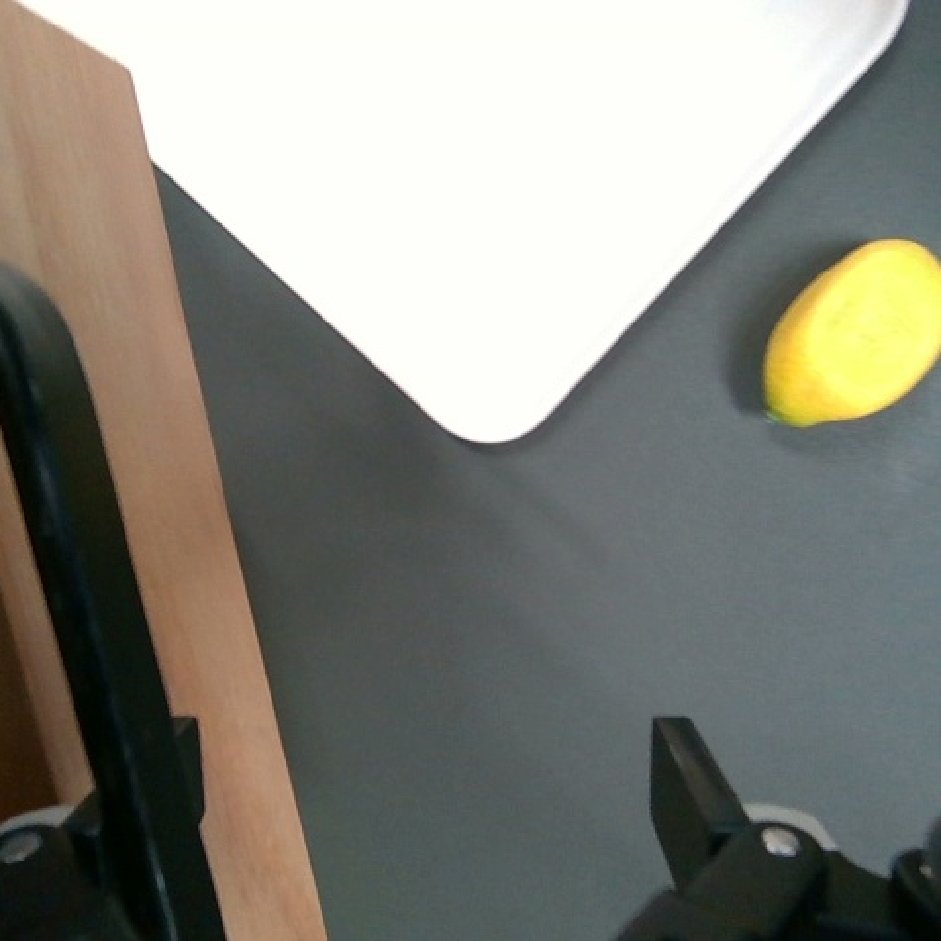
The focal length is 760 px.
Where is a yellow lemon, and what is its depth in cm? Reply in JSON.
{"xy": [871, 324], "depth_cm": 29.2}
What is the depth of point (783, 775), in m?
0.374
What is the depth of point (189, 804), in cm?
11.8
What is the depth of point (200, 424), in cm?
22.2
